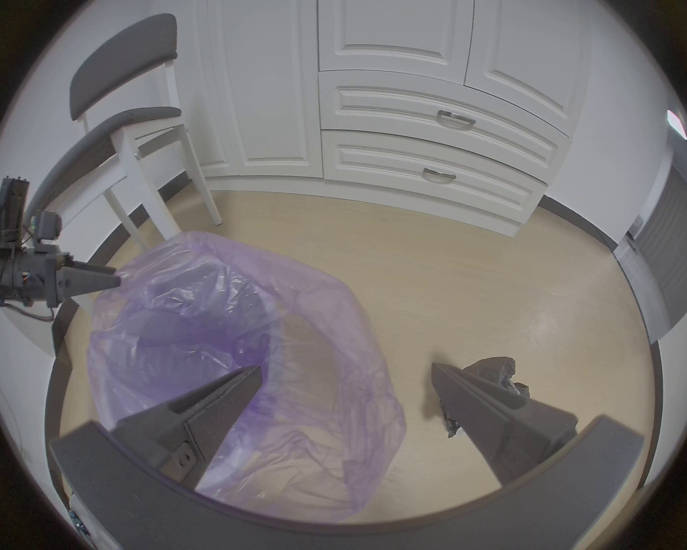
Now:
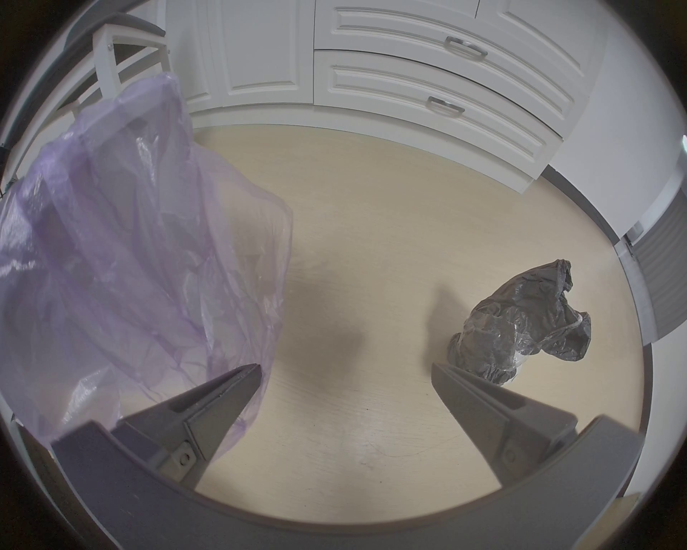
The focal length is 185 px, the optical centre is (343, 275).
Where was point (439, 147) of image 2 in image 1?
[435, 209]
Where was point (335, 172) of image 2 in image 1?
[349, 252]
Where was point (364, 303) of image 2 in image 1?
[381, 369]
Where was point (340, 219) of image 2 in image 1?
[358, 301]
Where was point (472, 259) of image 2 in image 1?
[463, 321]
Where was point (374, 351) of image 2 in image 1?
[390, 402]
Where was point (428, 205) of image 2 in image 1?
[427, 276]
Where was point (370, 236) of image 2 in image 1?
[382, 314]
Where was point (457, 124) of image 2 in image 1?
[450, 189]
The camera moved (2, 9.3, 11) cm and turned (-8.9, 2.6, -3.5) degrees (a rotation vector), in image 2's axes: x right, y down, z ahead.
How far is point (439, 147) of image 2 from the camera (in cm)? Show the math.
Match in image 1: (435, 209)
Lens distortion: too large to triangulate
Estimated depth ≈ 48.4 cm
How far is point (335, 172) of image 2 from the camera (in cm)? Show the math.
Match in image 1: (349, 252)
Lens distortion: too large to triangulate
Estimated depth ≈ 39.9 cm
